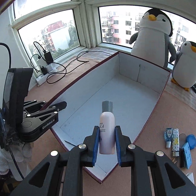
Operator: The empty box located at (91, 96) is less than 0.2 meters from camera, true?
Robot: no
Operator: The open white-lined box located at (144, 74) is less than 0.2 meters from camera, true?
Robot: no
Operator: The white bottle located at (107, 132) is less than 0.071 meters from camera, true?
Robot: no
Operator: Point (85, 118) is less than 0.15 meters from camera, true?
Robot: no
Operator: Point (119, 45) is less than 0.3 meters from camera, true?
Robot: no
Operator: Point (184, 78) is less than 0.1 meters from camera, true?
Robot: no
